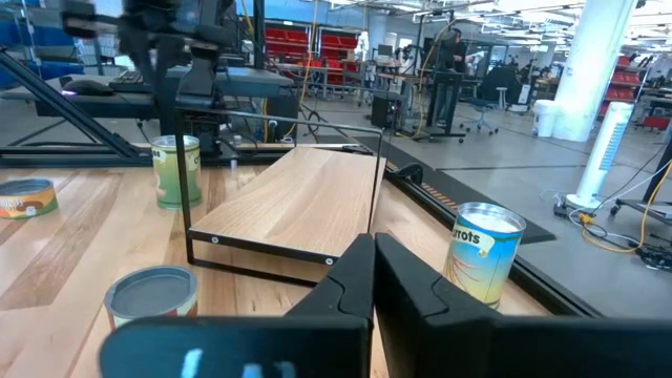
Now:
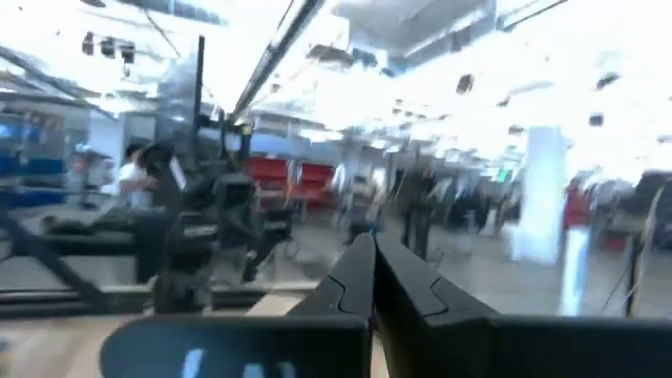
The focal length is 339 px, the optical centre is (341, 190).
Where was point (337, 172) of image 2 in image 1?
[360, 40]
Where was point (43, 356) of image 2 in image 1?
[87, 195]
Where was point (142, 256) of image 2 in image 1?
[161, 117]
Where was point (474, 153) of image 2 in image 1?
[517, 16]
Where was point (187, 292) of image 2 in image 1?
[213, 146]
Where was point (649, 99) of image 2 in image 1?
out of view
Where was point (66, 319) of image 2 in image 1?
[102, 169]
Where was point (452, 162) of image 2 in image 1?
[490, 27]
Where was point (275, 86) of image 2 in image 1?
out of view
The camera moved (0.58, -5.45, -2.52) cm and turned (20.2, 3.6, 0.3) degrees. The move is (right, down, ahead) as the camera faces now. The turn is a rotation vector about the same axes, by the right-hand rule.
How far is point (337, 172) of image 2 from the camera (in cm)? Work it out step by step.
In image 1: (360, 40)
Lens distortion: small
With the camera's turn undone = (360, 40) rotated by (-20.2, -3.6, -0.3) degrees = (337, 168)
Disparity in y = 168 - 172 = -4 px, too small to triangulate
Depth ≈ 449.6 cm
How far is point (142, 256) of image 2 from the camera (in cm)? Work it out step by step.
In image 1: (161, 117)
Lens distortion: small
With the camera's turn undone = (161, 117) rotated by (-20.2, -3.6, -0.3) degrees = (135, 239)
Disparity in y = 239 - 256 = -17 px
Pixels from centre = 239 - 190 = 49 px
Depth = (focal length * move down - pixels from centre * move ahead) / disparity = (339 * (-5.45) - 49 * (-2.52)) / (-17) = (-1847.55 - (-123.48)) / (-17) = -1724.07 / (-17) = 101.4 cm
